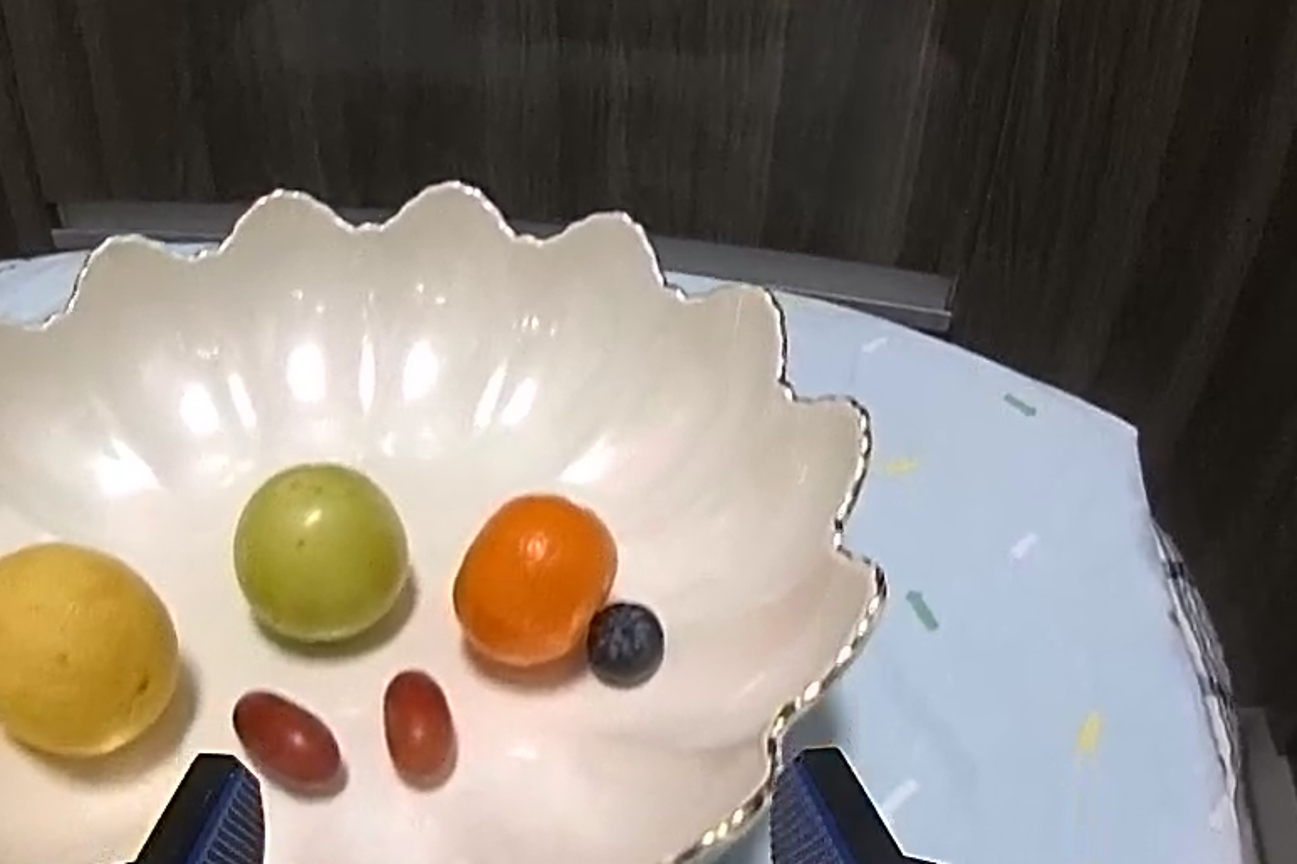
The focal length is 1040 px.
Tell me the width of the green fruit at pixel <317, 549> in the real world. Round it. approximately 5 cm
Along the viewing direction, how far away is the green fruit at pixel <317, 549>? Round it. approximately 26 cm
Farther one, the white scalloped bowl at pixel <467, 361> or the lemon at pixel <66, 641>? the white scalloped bowl
